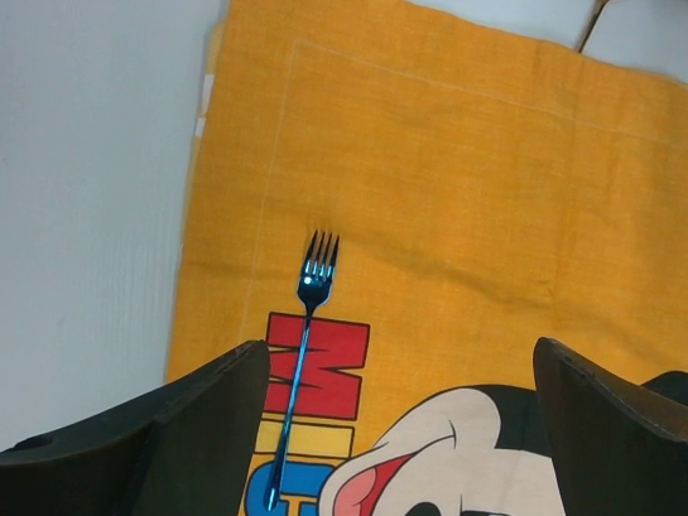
What is the distance that the fingertips are from the orange placemat at [520, 189]? Approximately 270 mm.
Q: how far are the fingertips from the fork at [316, 281]? Approximately 218 mm.
